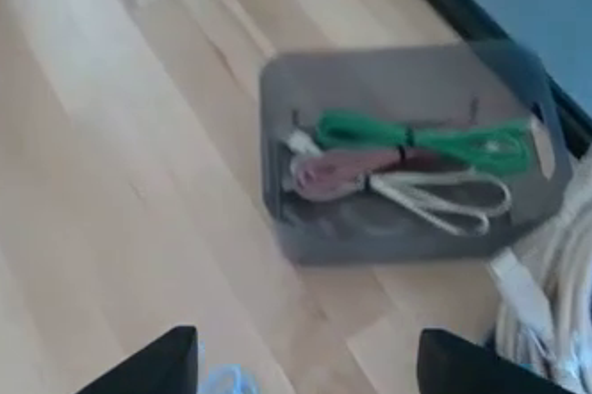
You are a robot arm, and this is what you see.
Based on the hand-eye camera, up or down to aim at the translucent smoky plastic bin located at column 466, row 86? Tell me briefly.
Up, in the image.
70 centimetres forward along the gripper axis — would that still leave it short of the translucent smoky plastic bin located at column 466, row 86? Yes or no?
No
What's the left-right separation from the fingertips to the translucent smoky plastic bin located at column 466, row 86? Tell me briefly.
Around 15.6 centimetres right.
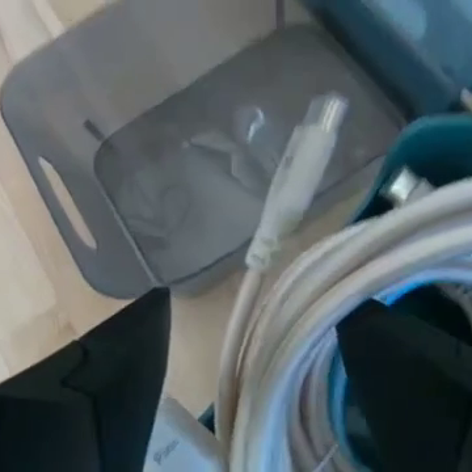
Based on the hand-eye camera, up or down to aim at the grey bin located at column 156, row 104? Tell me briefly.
Up, in the image.
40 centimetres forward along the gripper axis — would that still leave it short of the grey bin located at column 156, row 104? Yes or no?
No
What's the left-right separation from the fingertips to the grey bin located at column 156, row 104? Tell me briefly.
Around 5.2 centimetres left.
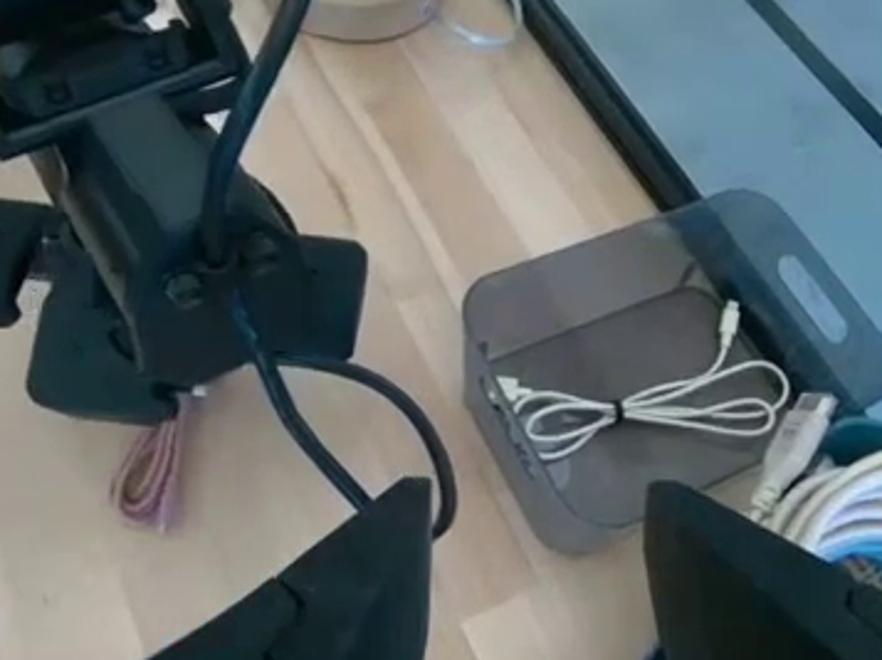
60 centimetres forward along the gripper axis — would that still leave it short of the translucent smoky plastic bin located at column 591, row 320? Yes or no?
No
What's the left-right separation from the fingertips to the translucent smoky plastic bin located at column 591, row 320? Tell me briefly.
Around 6.1 centimetres right.
